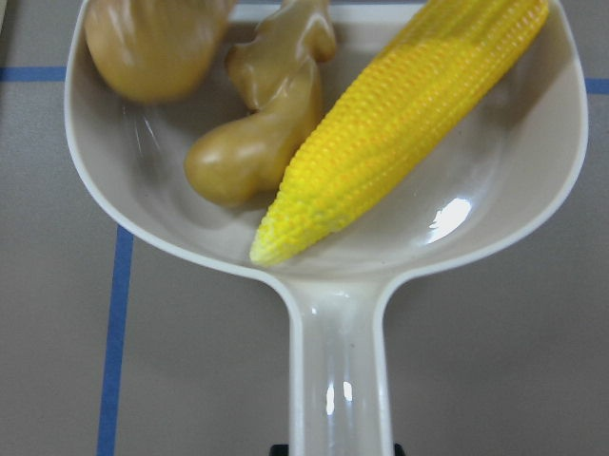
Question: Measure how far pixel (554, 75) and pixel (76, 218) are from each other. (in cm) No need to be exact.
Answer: 27 cm

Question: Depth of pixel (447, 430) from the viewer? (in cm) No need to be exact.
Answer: 24 cm

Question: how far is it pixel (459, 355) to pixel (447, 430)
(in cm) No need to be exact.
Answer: 4 cm

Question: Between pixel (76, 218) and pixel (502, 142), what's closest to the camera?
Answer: Pixel (502, 142)

